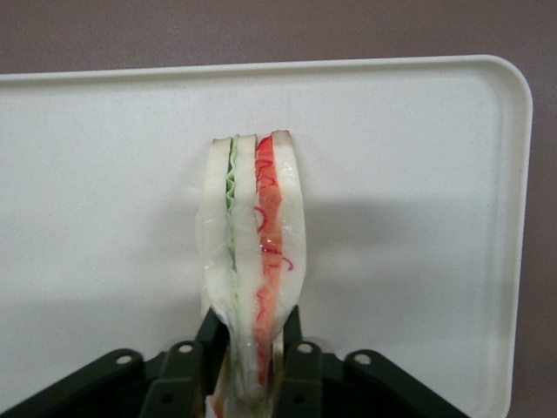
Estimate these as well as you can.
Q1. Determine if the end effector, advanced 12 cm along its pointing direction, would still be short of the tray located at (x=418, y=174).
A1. no

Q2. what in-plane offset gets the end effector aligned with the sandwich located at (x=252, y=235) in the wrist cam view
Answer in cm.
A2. 0 left / 4 up

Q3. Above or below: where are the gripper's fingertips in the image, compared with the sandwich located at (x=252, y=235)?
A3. below

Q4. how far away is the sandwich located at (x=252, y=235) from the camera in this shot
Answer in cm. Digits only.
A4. 15

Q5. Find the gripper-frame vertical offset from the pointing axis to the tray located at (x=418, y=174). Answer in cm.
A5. 7 up

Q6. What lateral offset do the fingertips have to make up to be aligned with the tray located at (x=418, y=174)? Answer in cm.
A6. 10 right

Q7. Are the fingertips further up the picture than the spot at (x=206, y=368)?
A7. yes

